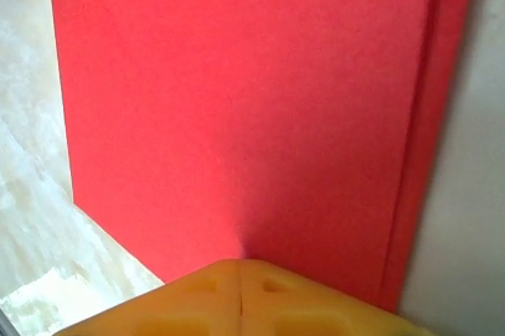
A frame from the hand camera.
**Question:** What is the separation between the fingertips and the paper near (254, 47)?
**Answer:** 4.8 cm.

